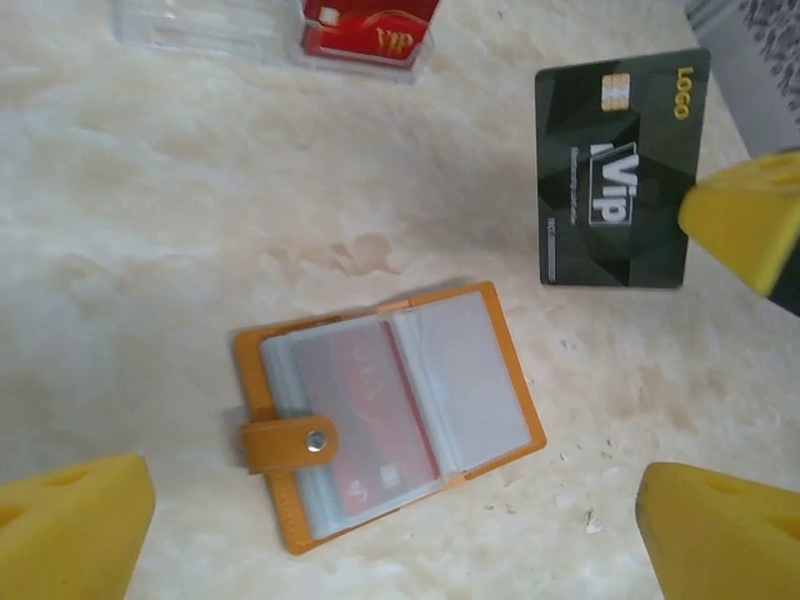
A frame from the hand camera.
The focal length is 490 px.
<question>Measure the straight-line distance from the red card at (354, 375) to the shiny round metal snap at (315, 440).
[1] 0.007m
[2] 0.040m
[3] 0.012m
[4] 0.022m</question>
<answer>[2] 0.040m</answer>
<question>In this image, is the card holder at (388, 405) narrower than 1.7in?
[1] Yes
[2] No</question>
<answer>[2] No</answer>
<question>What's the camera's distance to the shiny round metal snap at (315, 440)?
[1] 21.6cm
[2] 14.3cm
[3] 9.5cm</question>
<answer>[1] 21.6cm</answer>
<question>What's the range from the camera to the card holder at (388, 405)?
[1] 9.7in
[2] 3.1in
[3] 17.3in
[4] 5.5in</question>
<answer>[1] 9.7in</answer>
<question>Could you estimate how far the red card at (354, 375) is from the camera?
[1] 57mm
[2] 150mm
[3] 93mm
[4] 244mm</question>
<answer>[4] 244mm</answer>
